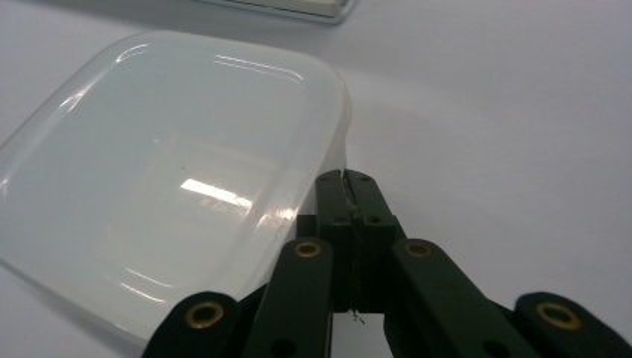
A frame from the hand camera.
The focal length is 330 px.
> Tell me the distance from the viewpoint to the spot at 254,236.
16.6 cm
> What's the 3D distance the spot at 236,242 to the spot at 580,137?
18.7 cm
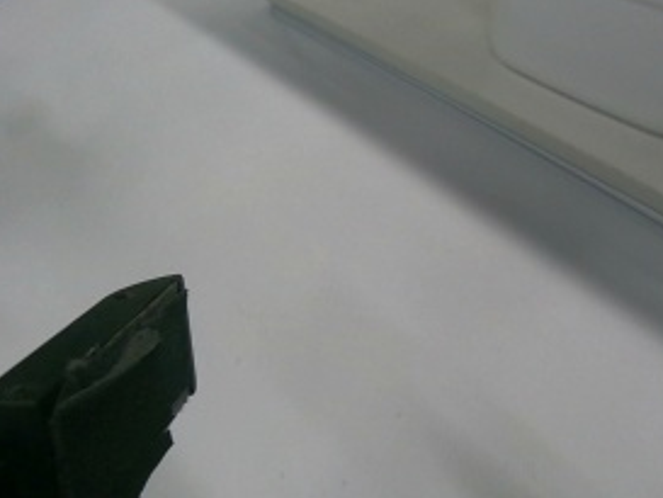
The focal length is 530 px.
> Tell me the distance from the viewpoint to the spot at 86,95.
31.5 cm
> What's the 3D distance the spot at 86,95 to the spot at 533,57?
24.2 cm
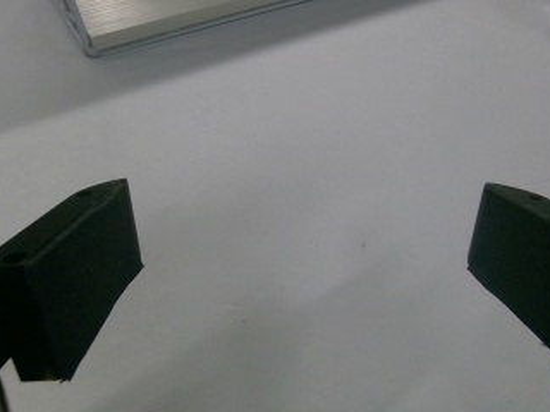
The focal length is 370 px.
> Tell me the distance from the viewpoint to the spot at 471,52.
26.5 cm
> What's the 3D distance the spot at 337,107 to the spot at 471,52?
12.5 cm
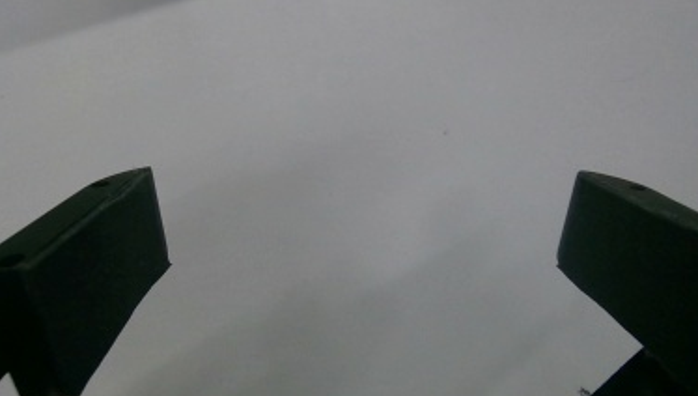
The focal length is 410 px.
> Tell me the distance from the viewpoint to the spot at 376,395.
12.1 cm
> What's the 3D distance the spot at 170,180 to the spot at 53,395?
10.5 cm
